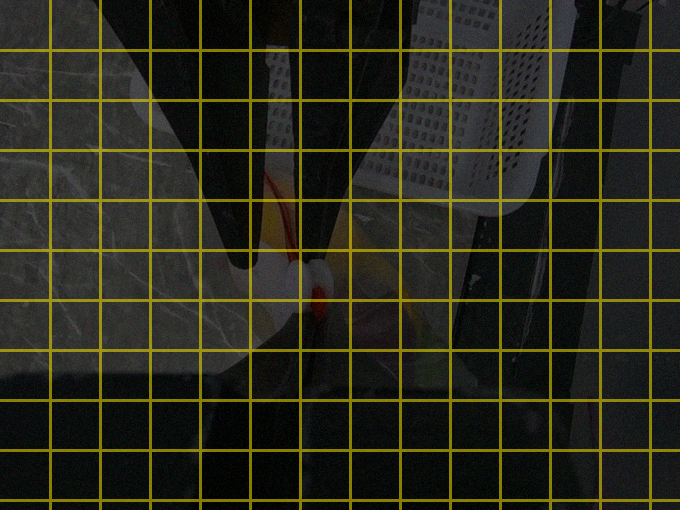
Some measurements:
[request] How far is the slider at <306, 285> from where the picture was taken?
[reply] 120 mm.
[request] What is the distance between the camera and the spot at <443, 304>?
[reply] 426 mm.
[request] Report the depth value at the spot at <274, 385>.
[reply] 74 mm.
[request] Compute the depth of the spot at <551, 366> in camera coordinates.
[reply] 413 mm.
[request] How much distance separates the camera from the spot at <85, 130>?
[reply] 452 mm.
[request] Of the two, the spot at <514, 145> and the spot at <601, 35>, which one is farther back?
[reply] The spot at <601, 35>.
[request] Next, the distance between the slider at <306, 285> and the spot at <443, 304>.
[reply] 330 mm.
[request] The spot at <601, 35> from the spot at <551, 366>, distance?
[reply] 373 mm.
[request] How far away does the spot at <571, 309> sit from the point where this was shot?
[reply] 421 mm.
